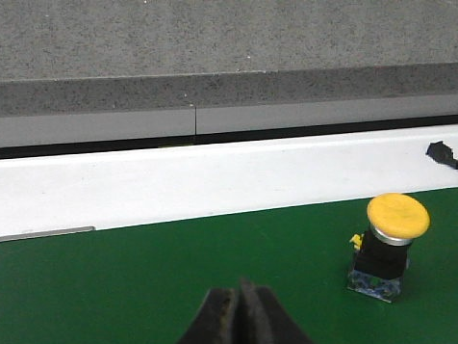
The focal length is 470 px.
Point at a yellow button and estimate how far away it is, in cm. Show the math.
Location: (398, 216)
Edges: (368, 208), (429, 223)
Size in pixels = √((429 − 368)² + (223 − 208)²) = 63 px
Actual size ≈ 3.8 cm
Depth = focal length × actual size ÷ size in pixels = 470 × 3.8 ÷ 63 = 28.3 cm
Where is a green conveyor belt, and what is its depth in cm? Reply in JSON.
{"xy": [84, 310], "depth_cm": 32.4}
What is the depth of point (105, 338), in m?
0.310
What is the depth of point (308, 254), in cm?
36.7
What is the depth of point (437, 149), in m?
0.565
